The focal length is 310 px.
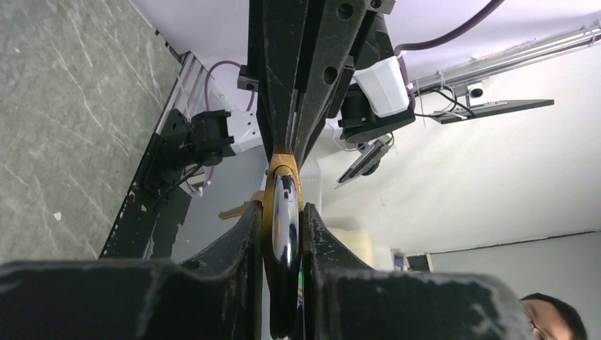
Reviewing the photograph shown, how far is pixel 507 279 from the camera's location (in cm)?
226.5

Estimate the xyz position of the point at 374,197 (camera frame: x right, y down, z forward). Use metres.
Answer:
(0.416, 0.145, 1.701)

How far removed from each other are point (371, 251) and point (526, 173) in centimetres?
88.3

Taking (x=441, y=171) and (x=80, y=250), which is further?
(x=441, y=171)

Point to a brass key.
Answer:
[237, 209]

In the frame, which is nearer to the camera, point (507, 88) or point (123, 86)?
point (123, 86)

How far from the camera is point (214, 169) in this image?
709 mm

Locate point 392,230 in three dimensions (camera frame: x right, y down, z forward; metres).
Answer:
(0.636, 0.403, 2.102)

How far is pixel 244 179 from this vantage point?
0.832 m

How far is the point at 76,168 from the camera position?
42.1cm

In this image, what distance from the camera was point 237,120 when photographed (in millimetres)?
524

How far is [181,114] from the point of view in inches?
25.25

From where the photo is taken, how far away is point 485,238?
2213 mm

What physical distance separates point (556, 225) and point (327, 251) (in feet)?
8.459

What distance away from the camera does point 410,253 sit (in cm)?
251.9

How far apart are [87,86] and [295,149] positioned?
17.67 inches

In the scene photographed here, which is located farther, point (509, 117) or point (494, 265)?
point (494, 265)

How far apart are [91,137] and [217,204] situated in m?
0.299
